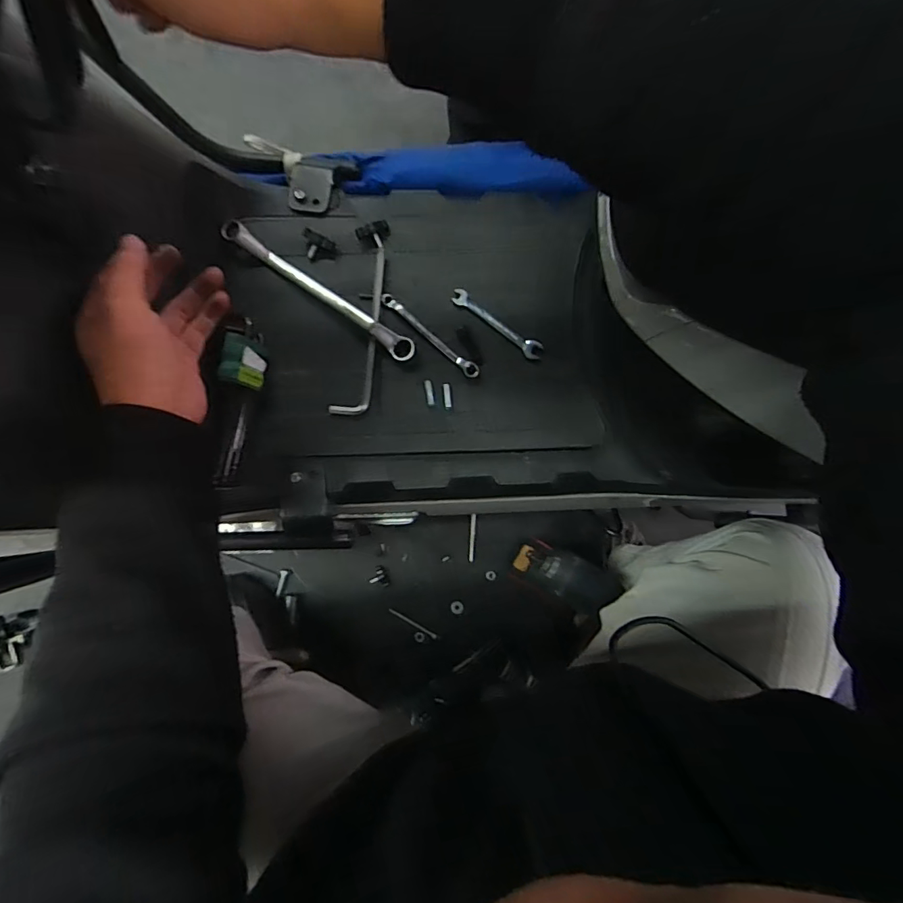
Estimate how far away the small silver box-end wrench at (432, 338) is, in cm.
56.7
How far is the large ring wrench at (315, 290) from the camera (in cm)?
56.3
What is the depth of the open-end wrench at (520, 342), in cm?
57.1
